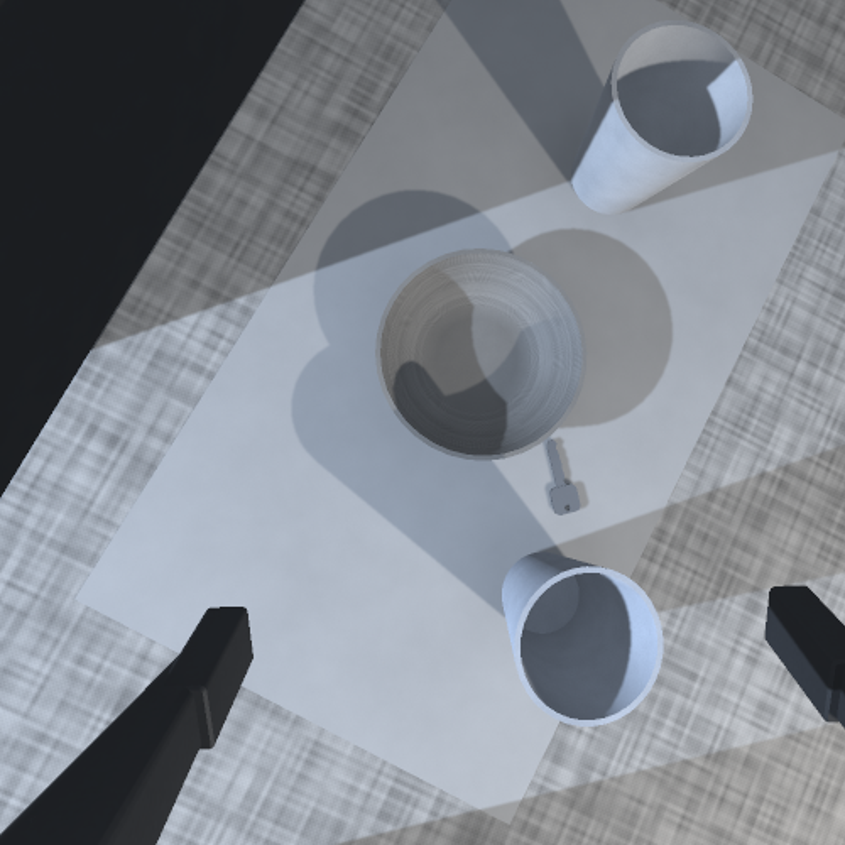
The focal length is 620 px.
Horizontal and vertical move so the jaws point at the cup at (668,109)?
[A] left: 12.6cm; down: 14.7cm [B] right: 12.6cm; down: 14.7cm [C] right: 12.6cm; up: 14.7cm [D] left: 12.6cm; up: 14.7cm
-> C
How far do the fingertips need to slide left or right to match up with the cup at (580,637)?
[A] right: 6.5cm [B] left: 6.5cm
-> A
Sideways, where's the key compared to the fingertips?
[A] left: 6.0cm [B] right: 6.0cm
-> B
Determine whether the surface at (695,791) is within 90cm of the end-effector fingertips.
[A] Yes [B] No
-> A
What is the up/down distance the TCP must travel in the tool frame to align with the cup at (580,637)?
[A] down: 17.1cm [B] up: 17.1cm
-> A
Are the gripper fingertips closer than 40cm to the bowl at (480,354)?
[A] No [B] Yes
-> B
Along the approach direction, how far must the gripper still advance to reach the cup at (668,109)?
[A] 20.4cm [B] 30.7cm [C] 9.0cm [D] 13.6cm
-> B
